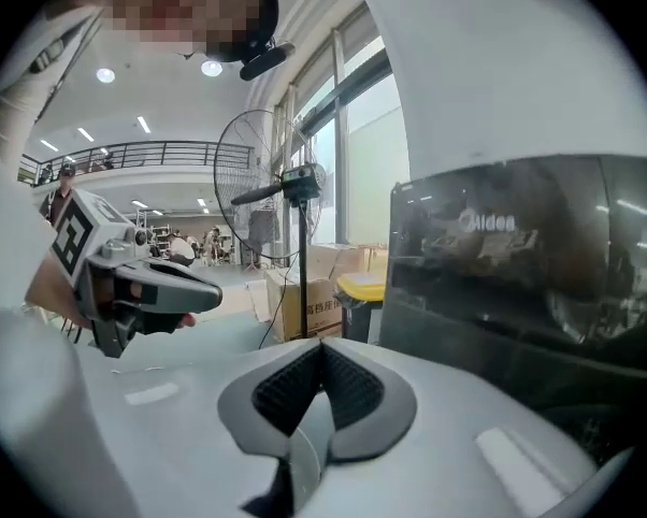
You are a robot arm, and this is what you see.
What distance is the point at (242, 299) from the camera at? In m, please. 1.89
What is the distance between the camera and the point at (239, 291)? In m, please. 2.16
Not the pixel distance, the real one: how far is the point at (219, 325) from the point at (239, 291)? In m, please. 0.94
